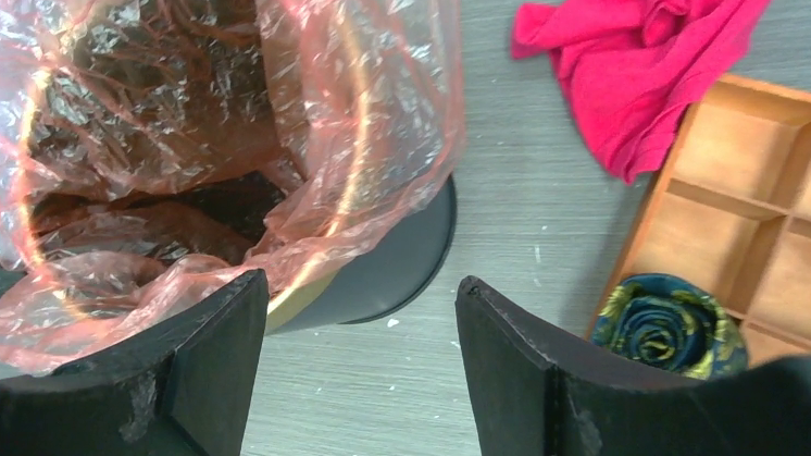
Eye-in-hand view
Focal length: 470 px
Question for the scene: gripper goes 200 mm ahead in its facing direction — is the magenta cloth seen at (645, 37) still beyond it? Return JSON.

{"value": true}

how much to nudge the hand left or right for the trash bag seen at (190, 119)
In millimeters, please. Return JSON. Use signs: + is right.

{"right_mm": -96}

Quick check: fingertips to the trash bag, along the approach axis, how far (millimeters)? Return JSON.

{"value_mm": 132}

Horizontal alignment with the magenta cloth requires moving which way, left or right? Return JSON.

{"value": "right"}

